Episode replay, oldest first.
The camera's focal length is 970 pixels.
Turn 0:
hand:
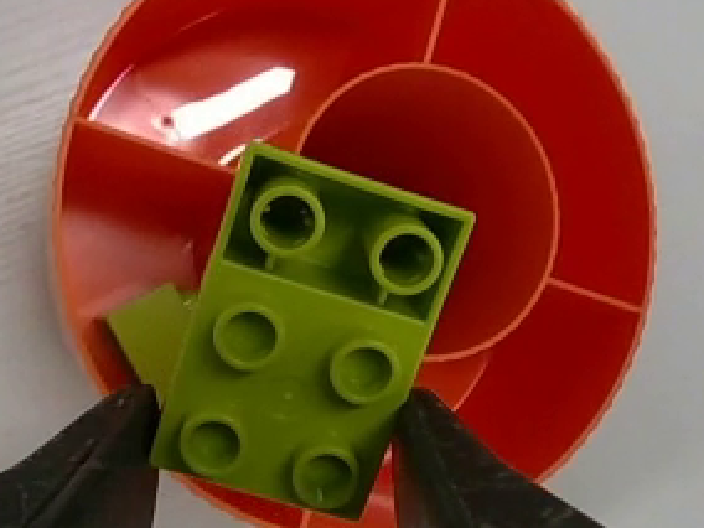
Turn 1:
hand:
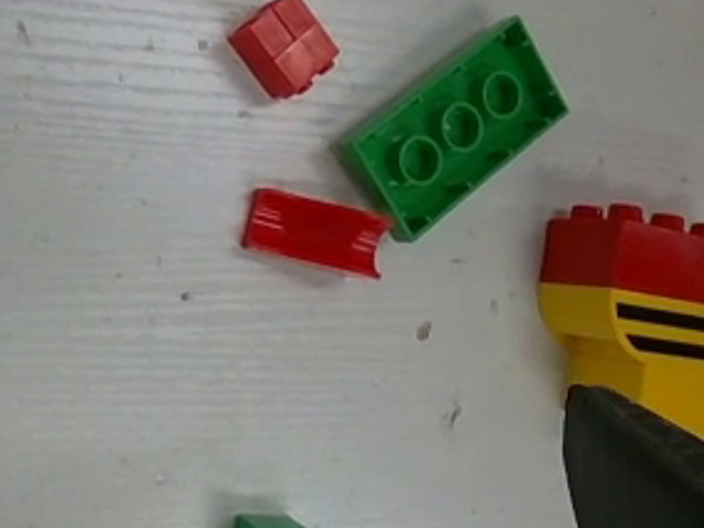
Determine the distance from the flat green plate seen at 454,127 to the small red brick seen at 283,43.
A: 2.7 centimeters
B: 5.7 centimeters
B

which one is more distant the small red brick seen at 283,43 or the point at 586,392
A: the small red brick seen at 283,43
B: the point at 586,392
A

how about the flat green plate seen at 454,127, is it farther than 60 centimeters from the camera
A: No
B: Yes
A

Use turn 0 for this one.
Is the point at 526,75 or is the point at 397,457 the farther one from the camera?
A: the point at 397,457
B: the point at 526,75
B

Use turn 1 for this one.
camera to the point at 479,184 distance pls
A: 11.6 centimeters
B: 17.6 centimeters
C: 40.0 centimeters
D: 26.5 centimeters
D

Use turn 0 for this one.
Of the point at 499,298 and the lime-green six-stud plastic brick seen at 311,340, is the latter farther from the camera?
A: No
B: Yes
A

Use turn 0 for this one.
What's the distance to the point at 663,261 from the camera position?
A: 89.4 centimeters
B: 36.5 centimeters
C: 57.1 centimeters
B

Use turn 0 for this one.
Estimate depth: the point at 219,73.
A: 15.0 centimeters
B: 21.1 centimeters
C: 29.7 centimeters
C

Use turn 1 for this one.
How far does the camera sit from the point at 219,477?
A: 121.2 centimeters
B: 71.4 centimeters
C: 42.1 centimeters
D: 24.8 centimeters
D

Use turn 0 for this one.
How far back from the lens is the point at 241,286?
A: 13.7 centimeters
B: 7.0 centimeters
A

